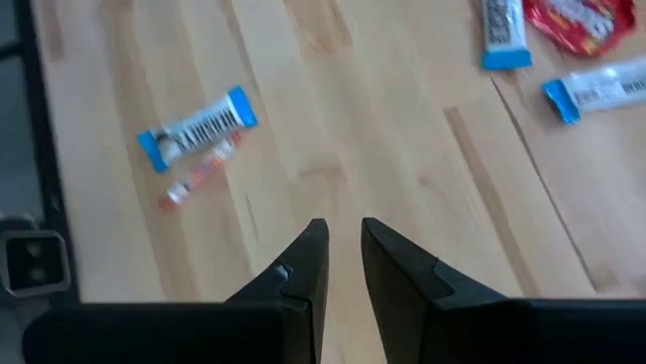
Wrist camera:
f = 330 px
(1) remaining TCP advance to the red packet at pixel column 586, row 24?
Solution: Something like 171 mm.
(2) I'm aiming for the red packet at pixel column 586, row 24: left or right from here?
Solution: For the red packet at pixel column 586, row 24, it's right.
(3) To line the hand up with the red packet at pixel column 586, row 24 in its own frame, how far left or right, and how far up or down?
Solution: You'd move 187 mm right and 78 mm up.
